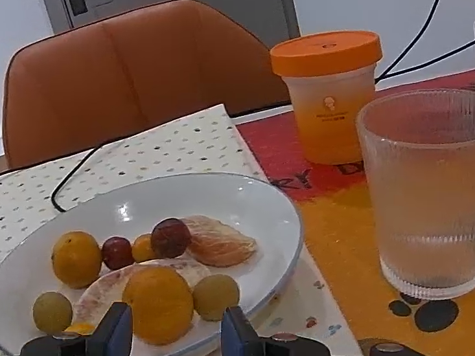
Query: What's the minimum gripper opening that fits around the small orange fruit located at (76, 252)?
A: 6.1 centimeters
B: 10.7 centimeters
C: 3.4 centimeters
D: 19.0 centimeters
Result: C: 3.4 centimeters
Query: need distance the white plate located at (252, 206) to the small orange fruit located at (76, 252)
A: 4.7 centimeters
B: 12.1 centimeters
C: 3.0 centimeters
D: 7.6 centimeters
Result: B: 12.1 centimeters
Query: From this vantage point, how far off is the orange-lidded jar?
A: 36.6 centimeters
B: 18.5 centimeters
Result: A: 36.6 centimeters
